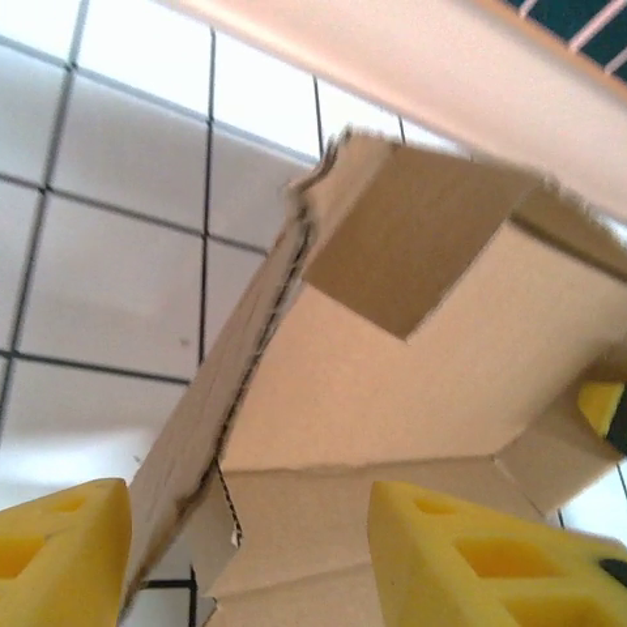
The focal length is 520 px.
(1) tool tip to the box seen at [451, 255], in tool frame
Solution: 55 mm to the right; 25 mm up; 64 mm forward
